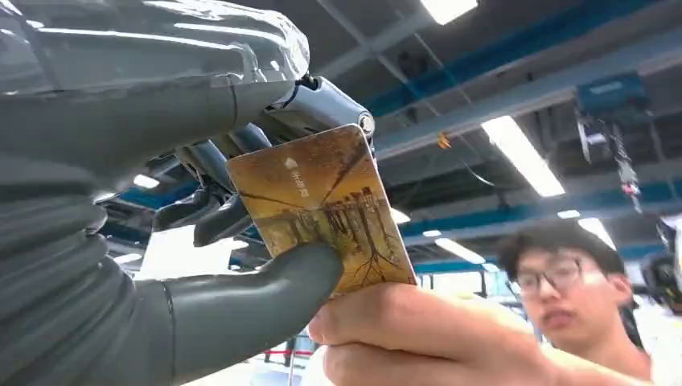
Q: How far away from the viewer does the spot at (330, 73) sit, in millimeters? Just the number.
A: 2387
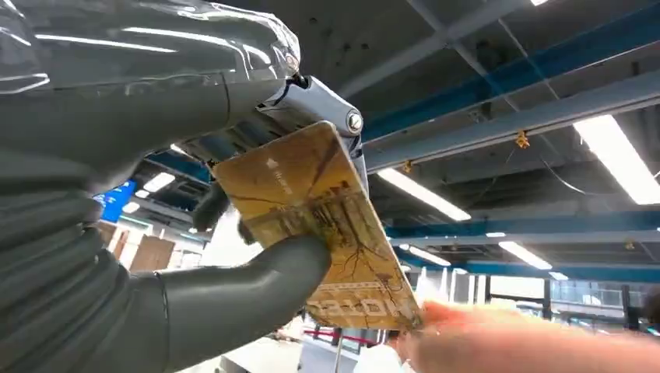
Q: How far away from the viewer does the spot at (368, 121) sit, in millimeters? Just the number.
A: 2860
